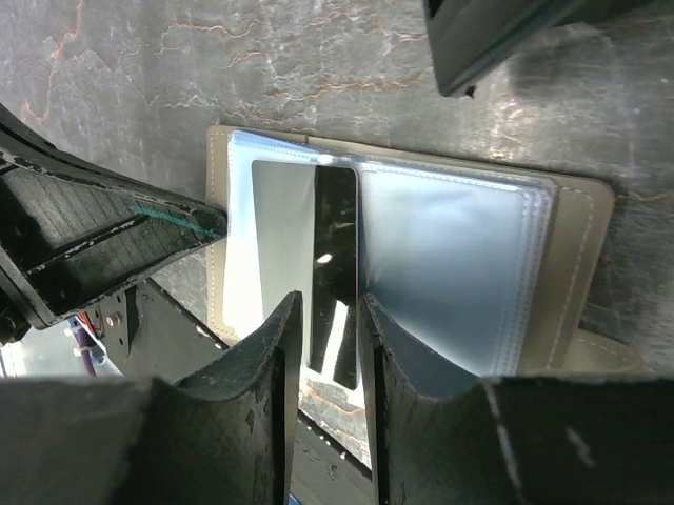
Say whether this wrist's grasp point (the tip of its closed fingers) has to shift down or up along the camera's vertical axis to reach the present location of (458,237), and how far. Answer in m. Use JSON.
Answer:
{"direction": "up", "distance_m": 0.023}

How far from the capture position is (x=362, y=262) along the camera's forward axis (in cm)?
15.0

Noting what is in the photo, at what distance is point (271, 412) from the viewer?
0.233ft

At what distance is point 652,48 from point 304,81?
10.4cm

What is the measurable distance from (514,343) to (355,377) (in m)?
0.07

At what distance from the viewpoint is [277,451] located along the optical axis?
0.08 metres

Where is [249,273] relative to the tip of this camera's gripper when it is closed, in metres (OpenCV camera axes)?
(-0.038, -0.009, 0.044)

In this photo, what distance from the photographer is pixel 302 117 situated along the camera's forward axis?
15.8cm

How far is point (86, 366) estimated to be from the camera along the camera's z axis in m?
0.39

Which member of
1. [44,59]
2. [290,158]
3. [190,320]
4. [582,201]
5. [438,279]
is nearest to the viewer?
[582,201]

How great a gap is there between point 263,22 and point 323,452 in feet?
0.64

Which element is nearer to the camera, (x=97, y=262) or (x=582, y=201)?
(x=582, y=201)

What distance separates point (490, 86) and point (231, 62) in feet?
0.37

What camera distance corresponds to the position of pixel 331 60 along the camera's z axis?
0.14m

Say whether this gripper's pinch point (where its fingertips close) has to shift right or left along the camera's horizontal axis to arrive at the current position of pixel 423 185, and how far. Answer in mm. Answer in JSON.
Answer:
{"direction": "right", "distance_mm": 30}

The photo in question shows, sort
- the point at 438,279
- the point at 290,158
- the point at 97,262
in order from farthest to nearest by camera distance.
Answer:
the point at 97,262, the point at 290,158, the point at 438,279

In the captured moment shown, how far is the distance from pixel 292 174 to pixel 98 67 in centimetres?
18.0

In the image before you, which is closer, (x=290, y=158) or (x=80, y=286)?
(x=290, y=158)

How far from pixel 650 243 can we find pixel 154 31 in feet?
0.74

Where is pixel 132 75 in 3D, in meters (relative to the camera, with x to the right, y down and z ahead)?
(-0.113, -0.100, 0.228)

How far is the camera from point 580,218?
0.352 feet

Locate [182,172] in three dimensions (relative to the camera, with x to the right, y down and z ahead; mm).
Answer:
(-82, -44, 221)

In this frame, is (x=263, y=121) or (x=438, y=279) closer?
(x=438, y=279)

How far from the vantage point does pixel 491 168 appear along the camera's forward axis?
4.65 inches

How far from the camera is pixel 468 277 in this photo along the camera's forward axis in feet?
0.42

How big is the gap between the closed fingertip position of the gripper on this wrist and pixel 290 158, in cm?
5.6

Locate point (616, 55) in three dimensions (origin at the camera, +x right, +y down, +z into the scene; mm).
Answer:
(65, -46, 94)
